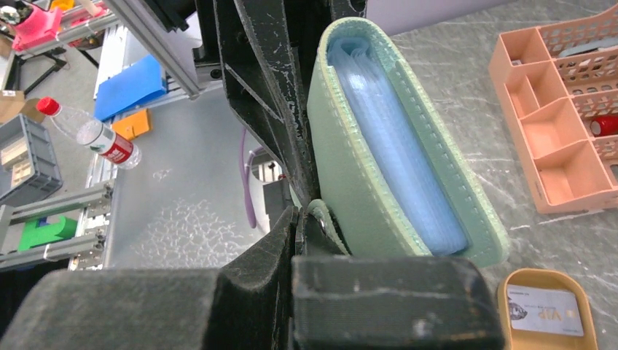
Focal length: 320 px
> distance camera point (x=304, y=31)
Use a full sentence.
The depth of point (x=304, y=31) is 4.9 in.
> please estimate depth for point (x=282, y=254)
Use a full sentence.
The distance from the camera to point (x=282, y=254) is 3.4 in.
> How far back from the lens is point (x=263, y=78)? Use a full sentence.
Point (x=263, y=78) is at a depth of 5.6 in.
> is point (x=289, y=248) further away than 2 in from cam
yes
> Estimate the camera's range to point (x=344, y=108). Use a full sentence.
The distance from the camera to point (x=344, y=108) is 3.1 in.
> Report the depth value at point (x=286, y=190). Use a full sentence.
The camera sees point (x=286, y=190) at a depth of 25.3 in.
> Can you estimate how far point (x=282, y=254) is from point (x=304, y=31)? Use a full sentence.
A straight line from point (x=304, y=31) to point (x=282, y=254) would be 3.4 in long.
